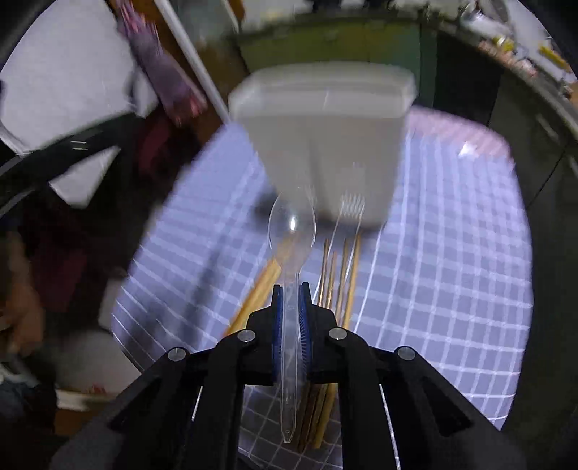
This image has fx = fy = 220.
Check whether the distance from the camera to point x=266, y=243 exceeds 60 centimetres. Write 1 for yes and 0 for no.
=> 0
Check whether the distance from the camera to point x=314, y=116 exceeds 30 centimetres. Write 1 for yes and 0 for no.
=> 0
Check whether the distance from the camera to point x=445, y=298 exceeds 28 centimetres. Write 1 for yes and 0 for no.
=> 0
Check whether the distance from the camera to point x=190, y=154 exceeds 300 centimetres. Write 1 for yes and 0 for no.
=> 0
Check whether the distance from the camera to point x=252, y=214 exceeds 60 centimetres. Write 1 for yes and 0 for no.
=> 0
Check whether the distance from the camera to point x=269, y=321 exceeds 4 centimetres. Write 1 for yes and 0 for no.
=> 1
